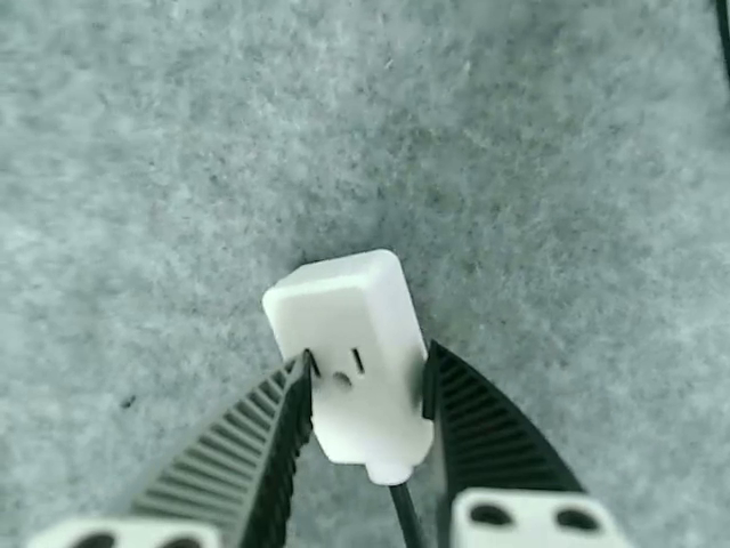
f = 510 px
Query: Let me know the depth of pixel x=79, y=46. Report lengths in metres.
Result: 0.115 metres
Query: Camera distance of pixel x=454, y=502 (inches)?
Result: 2.9 inches
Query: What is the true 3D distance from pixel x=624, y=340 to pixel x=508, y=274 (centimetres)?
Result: 4.3 centimetres
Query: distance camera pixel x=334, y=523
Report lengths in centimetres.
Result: 15.1 centimetres
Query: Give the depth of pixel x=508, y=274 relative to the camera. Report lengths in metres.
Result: 0.143 metres
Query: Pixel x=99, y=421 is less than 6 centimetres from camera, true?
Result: no
